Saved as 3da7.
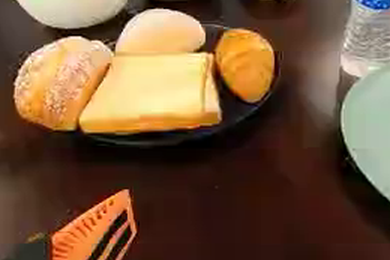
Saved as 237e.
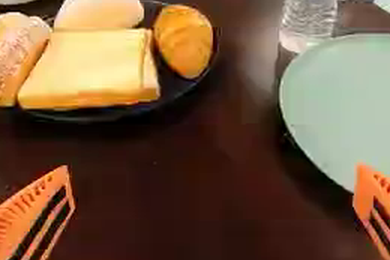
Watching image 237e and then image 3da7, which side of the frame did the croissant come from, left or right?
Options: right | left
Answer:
left
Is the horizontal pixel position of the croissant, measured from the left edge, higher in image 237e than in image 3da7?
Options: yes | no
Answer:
no
